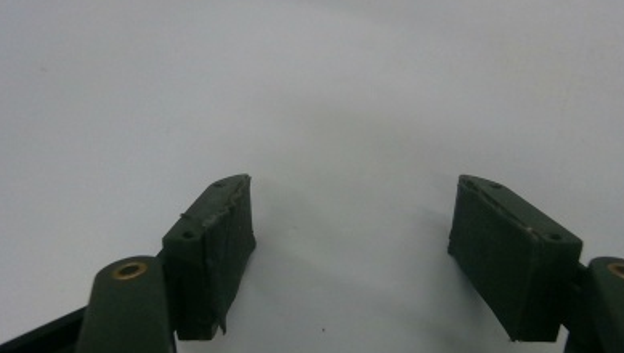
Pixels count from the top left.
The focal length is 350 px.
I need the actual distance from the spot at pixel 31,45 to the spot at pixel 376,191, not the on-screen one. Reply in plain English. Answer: The spot at pixel 376,191 lies at a distance from the spot at pixel 31,45 of about 6.5 inches.
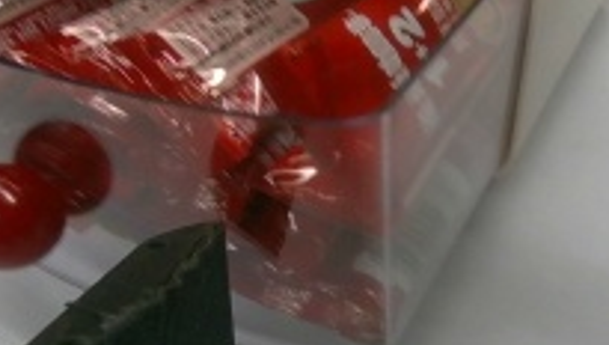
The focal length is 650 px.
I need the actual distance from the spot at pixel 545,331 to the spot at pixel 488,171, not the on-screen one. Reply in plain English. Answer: The spot at pixel 488,171 lies at a distance from the spot at pixel 545,331 of about 1.6 inches.
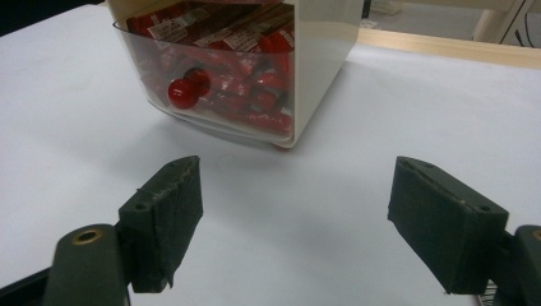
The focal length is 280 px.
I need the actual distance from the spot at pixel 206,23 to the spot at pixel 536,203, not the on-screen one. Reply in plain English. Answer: The spot at pixel 536,203 lies at a distance from the spot at pixel 206,23 of about 9.2 inches.
